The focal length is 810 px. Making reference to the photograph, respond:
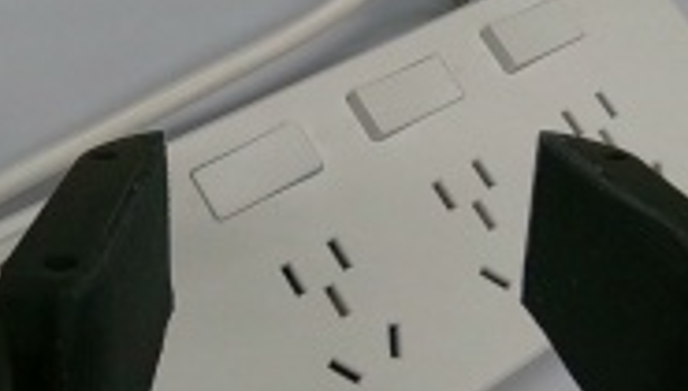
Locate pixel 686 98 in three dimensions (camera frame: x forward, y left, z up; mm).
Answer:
(228, -94, 27)

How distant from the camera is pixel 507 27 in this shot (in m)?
0.218

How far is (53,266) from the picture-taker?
7.8 cm

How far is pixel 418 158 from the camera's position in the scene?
200mm

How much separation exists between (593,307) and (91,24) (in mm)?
167

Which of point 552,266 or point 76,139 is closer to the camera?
point 552,266

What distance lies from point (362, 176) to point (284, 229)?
2.4cm

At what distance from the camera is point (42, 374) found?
2.92 inches

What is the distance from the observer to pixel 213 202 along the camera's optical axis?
18.1cm

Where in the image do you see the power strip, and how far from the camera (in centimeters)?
(403, 303), 18.6 centimeters

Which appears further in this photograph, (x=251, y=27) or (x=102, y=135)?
(x=251, y=27)

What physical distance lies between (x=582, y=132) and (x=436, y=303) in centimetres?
6.4

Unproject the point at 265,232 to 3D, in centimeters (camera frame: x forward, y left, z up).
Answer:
(18.3, 1.8, -0.8)

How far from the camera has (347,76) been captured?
202 millimetres

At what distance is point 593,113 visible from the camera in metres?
0.218

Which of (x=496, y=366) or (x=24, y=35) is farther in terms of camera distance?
(x=24, y=35)

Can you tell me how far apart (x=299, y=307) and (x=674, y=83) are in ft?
0.413

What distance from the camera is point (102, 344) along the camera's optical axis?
76mm
